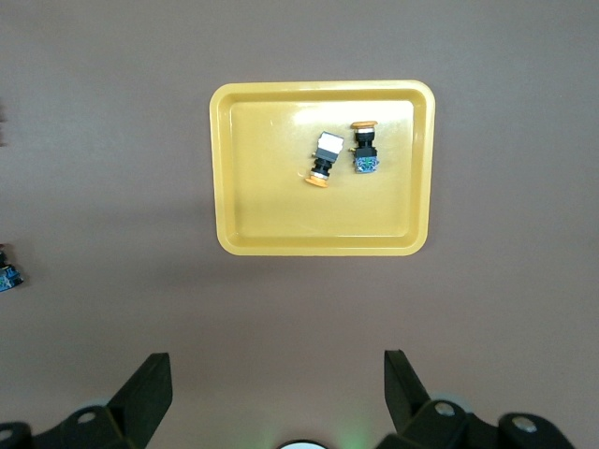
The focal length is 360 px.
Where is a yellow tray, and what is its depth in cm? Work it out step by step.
Position in the image: (267, 125)
Endpoints: (213, 167), (430, 167)
Apparent size = 430 - 213 = 217 px
Physical size ≈ 33.1 cm
Distance = focal length · physical size / apparent size = 360 · 33.1 / 217 = 54.9 cm
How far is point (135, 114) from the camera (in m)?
0.57
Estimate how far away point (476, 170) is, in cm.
56.1
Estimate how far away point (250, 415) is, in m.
0.68
